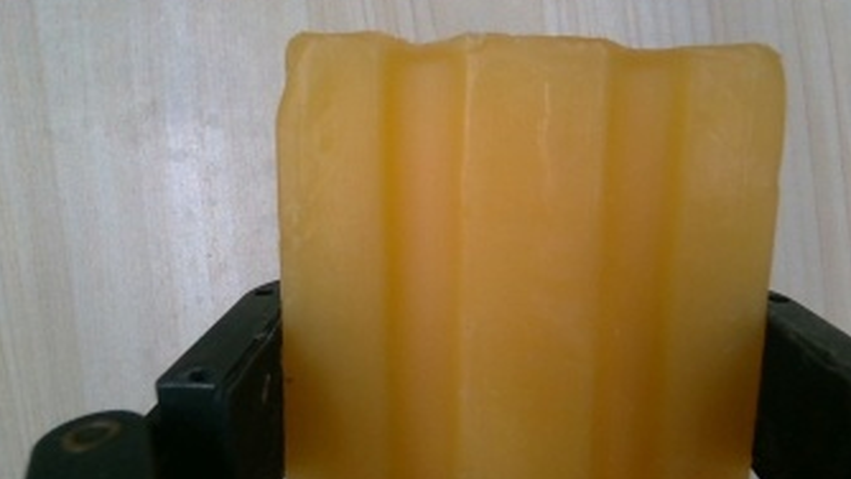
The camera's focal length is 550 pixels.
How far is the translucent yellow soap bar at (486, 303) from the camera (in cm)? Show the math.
Real size ≈ 6.7 cm
Edges: (284, 303), (765, 303)
Apparent size = 765 - 284 = 481 px
Distance = focal length · real size / apparent size = 550 · 6.7 / 481 = 7.7 cm
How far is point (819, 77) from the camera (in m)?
0.18
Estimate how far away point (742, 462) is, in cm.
7.9
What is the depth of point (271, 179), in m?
0.17
